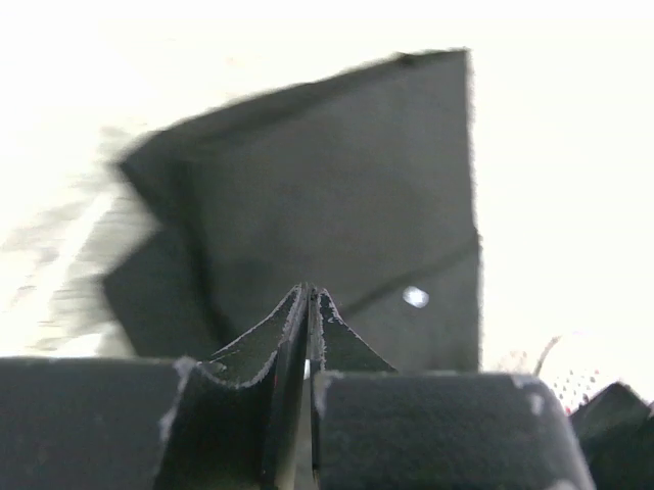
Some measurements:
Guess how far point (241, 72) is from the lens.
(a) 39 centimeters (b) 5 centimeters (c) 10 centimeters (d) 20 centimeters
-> d
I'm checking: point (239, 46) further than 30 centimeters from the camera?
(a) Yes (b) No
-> b
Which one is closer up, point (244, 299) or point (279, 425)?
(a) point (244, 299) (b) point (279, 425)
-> b
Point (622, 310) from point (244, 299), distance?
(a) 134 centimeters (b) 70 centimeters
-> b
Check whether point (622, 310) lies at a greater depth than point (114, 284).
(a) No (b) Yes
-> b
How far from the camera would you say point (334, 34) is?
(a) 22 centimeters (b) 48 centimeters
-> a
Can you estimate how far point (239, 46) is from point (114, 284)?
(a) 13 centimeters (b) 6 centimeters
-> a
